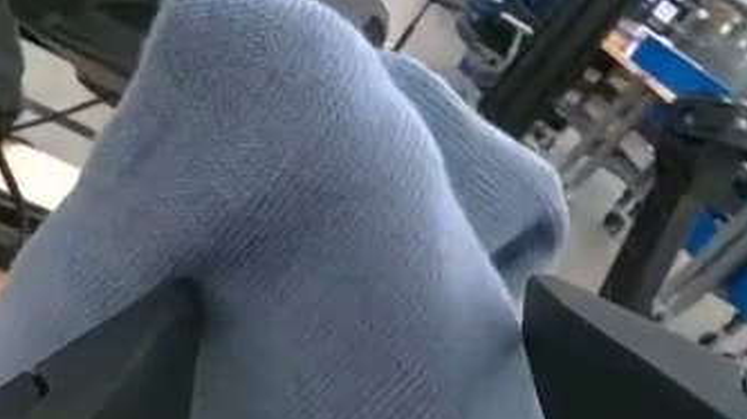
State the distance between the gripper fingertips and the grey-blue cloth at (299, 180). Answer in a sentence. The gap is 24 mm.
